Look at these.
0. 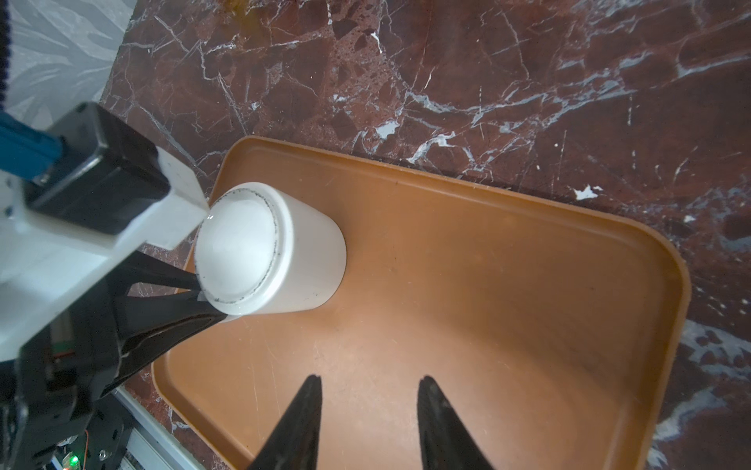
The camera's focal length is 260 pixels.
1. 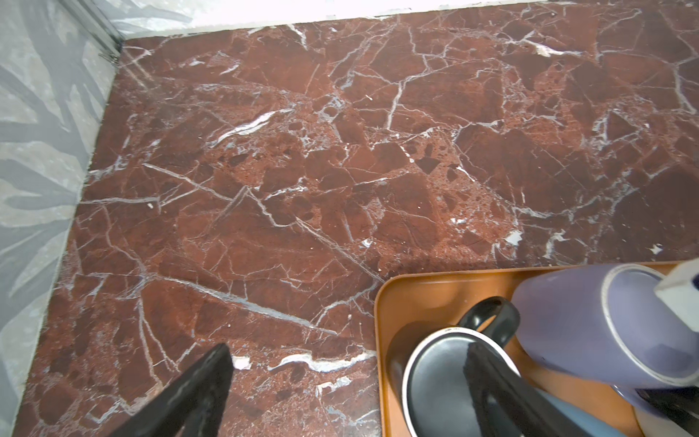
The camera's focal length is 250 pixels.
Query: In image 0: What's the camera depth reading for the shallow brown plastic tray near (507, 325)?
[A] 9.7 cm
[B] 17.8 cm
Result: B
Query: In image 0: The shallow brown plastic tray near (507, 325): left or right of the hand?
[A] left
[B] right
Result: B
